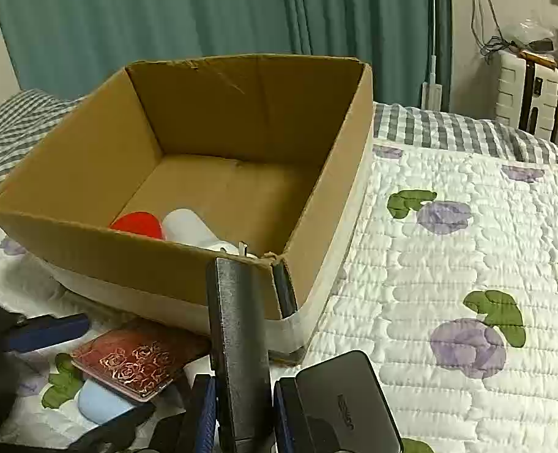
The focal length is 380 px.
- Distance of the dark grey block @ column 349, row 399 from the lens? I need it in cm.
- The camera is 16.8 centimetres from the dark grey block @ column 349, row 399.
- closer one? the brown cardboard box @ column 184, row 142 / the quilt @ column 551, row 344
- The quilt is closer to the camera.
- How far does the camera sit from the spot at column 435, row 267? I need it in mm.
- 247 millimetres, roughly.
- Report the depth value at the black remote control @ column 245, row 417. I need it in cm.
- About 9.7 centimetres from the camera.
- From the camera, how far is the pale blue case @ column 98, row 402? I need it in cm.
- Close to 18.8 centimetres.
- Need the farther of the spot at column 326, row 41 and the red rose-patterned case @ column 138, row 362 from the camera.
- Farther: the spot at column 326, row 41
